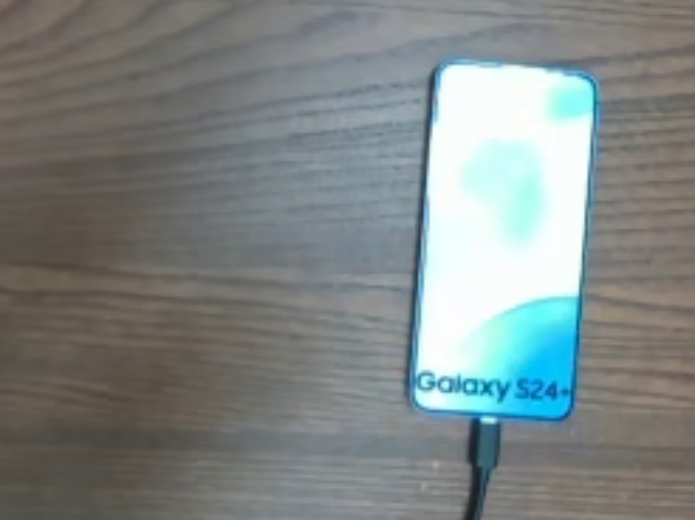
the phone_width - 7.5 centimetres.
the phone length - 15.8 centimetres.
